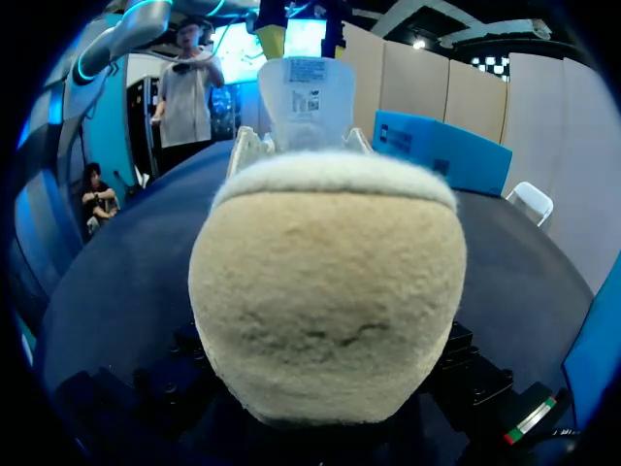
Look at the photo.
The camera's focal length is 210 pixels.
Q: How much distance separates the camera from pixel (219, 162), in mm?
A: 468 mm.
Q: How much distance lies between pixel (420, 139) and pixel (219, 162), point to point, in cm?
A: 49.5 cm.
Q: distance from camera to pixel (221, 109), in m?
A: 1.603 m.
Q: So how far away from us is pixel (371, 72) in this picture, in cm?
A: 156.1 cm.
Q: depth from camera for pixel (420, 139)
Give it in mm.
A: 364 mm.
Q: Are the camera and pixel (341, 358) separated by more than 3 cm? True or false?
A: True.
